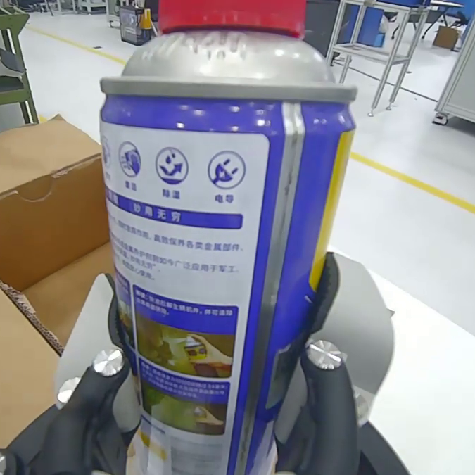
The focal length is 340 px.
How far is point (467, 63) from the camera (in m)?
2.46
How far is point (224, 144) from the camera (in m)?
0.07
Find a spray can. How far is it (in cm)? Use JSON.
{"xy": [225, 129], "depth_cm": 6.4}
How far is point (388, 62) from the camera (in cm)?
252.6
